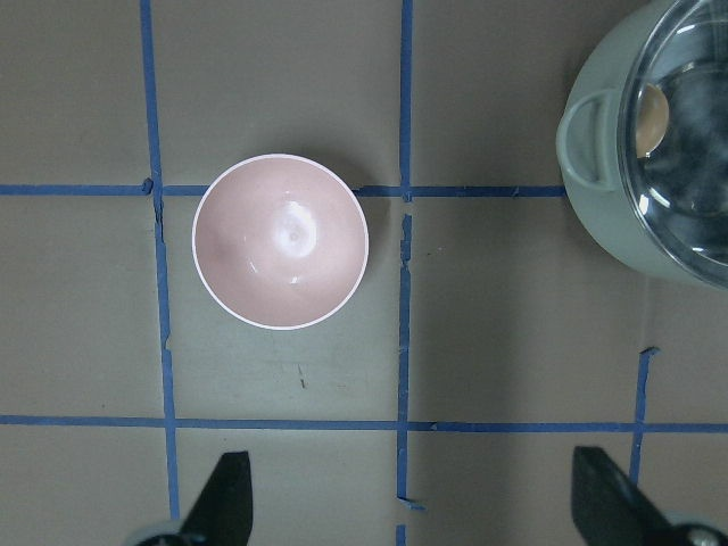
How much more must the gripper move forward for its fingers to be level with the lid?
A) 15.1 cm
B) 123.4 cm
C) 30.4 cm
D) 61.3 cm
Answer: C
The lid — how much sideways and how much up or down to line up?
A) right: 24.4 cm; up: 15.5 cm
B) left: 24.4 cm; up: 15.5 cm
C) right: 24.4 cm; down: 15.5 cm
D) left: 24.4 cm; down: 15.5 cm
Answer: A
